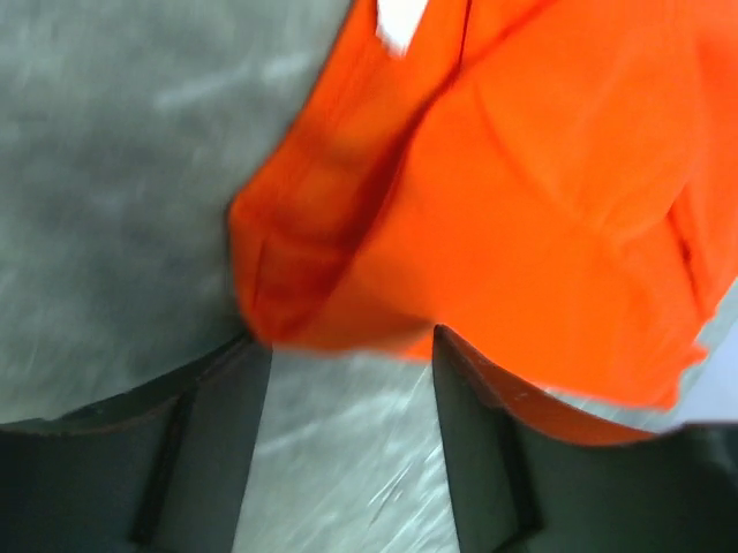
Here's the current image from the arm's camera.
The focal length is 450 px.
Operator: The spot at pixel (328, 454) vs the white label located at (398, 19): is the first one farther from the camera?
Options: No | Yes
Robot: Yes
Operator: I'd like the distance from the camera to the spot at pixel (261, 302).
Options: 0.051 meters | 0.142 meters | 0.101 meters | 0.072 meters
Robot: 0.142 meters
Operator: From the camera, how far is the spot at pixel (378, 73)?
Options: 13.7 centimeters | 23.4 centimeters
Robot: 13.7 centimeters
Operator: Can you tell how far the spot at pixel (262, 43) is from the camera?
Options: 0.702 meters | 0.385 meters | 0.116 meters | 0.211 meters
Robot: 0.116 meters
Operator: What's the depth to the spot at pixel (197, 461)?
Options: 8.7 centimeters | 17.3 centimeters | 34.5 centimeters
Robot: 8.7 centimeters
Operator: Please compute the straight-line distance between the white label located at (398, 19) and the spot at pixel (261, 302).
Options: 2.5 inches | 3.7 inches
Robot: 3.7 inches
